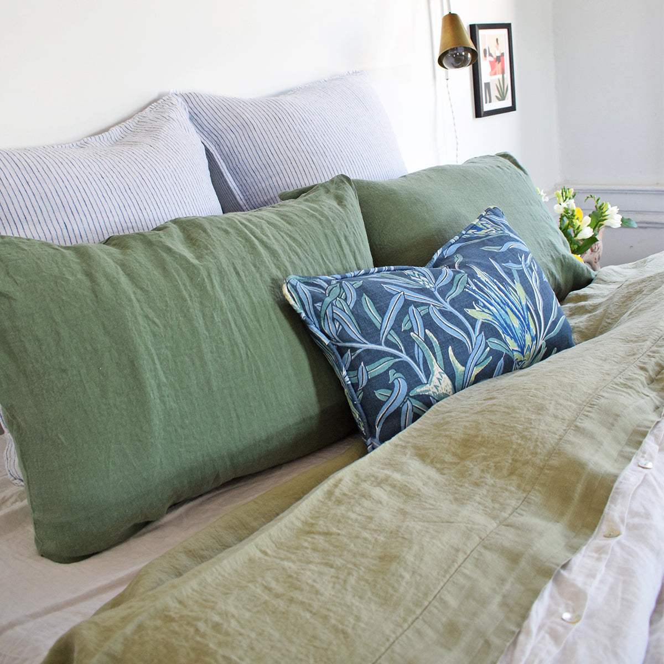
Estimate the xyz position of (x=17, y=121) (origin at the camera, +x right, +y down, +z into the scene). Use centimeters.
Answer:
(-59, -39, 118)

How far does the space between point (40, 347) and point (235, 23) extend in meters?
1.11

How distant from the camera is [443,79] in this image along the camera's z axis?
221 cm

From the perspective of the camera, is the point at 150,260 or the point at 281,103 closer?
the point at 150,260

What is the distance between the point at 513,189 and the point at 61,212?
3.06 ft

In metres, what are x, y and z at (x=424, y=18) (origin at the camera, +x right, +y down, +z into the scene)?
(0.31, -1.05, 2.11)

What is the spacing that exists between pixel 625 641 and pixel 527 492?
6.5 inches

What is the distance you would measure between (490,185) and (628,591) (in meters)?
1.00

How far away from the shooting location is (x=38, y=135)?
3.96ft

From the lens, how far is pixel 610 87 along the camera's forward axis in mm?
2705

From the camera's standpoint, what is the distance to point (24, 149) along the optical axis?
107cm

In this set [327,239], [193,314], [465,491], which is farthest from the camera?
[327,239]

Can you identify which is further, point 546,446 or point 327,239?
point 327,239

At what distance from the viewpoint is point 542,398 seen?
0.74 meters

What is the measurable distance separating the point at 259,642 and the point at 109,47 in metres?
1.23

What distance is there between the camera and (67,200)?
1003 mm

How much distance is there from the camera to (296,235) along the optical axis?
988 millimetres

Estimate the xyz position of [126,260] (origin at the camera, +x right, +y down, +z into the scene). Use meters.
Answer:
(-0.27, -0.09, 0.84)

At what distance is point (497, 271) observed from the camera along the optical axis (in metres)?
1.02

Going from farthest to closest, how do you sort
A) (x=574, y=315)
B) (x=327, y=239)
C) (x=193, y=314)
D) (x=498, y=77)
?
(x=498, y=77)
(x=574, y=315)
(x=327, y=239)
(x=193, y=314)

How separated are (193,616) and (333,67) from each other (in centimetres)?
162

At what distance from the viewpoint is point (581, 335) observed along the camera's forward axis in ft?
3.84

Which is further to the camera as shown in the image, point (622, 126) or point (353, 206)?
point (622, 126)
